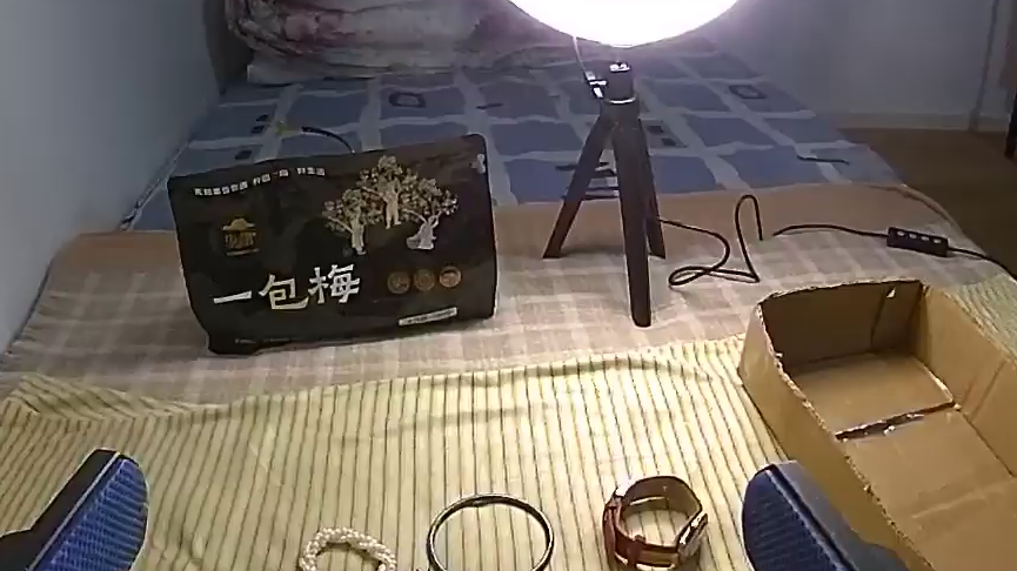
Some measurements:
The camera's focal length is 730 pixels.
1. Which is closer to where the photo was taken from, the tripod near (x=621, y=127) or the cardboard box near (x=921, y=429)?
The cardboard box
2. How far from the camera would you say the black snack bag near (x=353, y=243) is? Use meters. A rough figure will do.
About 0.54 meters
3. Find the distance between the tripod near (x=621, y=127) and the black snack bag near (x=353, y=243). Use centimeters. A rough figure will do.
About 23 centimeters
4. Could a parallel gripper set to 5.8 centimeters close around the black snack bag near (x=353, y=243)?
No
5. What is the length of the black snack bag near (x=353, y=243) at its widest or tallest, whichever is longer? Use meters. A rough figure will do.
About 0.24 meters
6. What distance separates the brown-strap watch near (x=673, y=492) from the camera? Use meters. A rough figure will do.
About 0.39 meters
